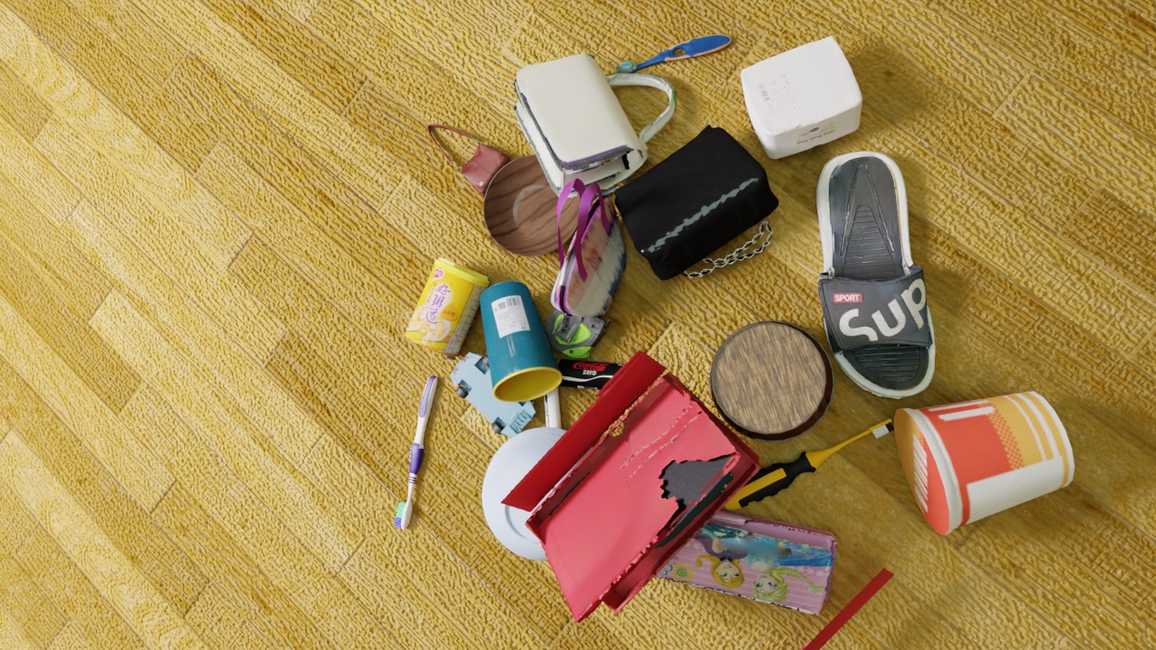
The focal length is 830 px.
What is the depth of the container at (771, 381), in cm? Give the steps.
Opposite edges: (709, 381), (833, 381)
True span ≈ 12.3 cm
Span in the image = 833 - 709 = 124 px
Depth = focal length · true span / span in the image = 830 · 12.3 / 124 = 82.3 cm
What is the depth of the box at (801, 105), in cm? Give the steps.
Opposite edges: (749, 117), (856, 79)
True span ≈ 12.3 cm
Span in the image = √((856 - 749)² + (117 - 79)²) = 114 px
Depth = focal length · true span / span in the image = 830 · 12.3 / 114 = 89.6 cm
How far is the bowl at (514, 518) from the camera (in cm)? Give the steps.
Opposite edges: (541, 427), (521, 557)
True span ≈ 14.4 cm
Span in the image = √((541 - 521)² + (557 - 427)²) = 132 px
Depth = focal length · true span / span in the image = 830 · 14.4 / 132 = 90.5 cm
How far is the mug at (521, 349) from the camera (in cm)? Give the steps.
Opposite edges: (509, 281), (529, 400)
True span ≈ 13.6 cm
Span in the image = √((529 - 509)² + (400 - 281)²) = 121 px
Depth = focal length · true span / span in the image = 830 · 13.6 / 121 = 93.3 cm
